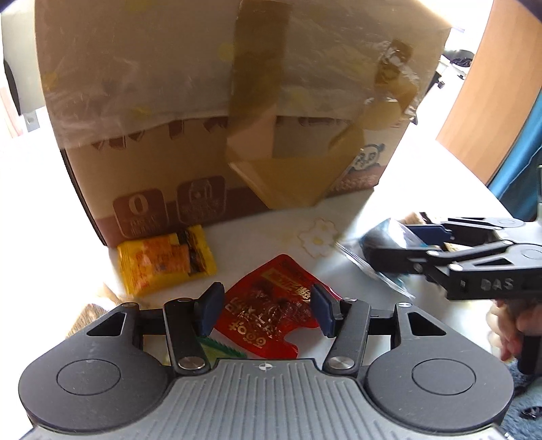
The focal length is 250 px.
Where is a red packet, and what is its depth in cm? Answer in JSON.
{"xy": [266, 304], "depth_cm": 14.5}
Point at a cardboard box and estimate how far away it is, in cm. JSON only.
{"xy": [277, 104], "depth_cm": 12.9}
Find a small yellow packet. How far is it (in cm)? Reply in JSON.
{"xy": [162, 262], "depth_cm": 15.8}
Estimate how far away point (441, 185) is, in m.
0.305
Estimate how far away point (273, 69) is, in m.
0.113
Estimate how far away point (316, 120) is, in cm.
14.6
